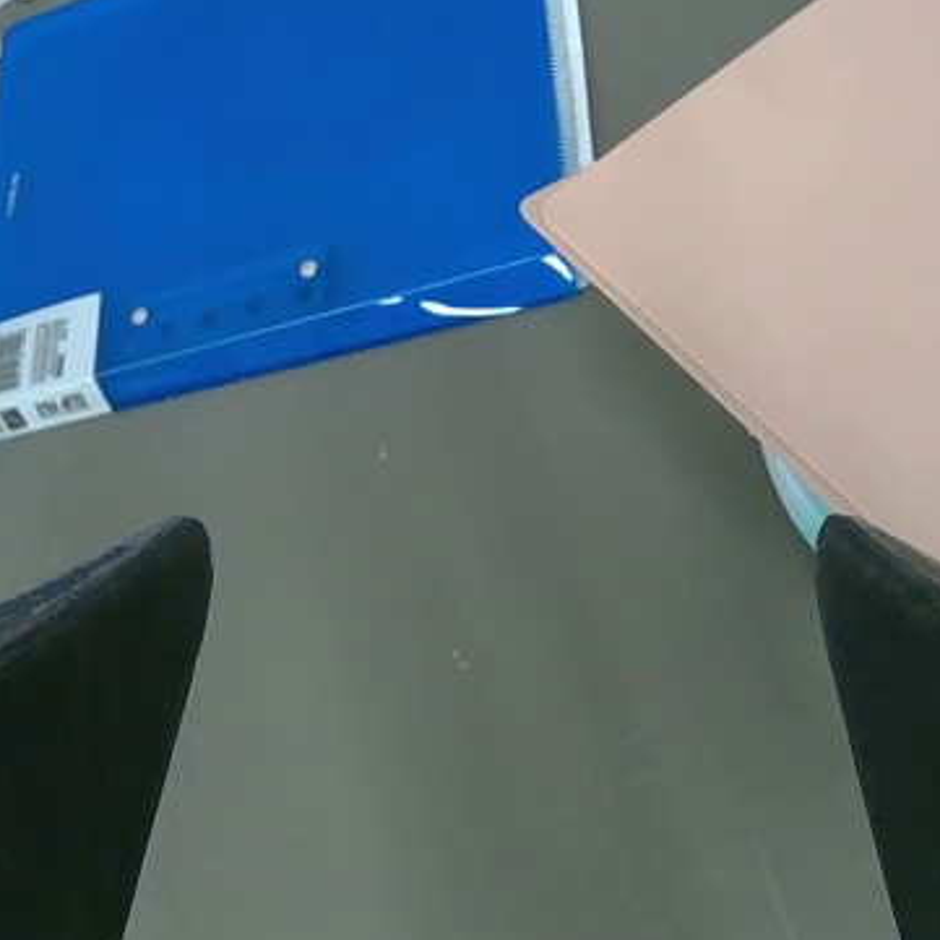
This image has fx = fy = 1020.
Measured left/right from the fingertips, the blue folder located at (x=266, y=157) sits 11.7 centimeters left.
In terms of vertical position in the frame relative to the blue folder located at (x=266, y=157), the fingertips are further down.
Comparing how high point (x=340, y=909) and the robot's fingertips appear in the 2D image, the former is lower.
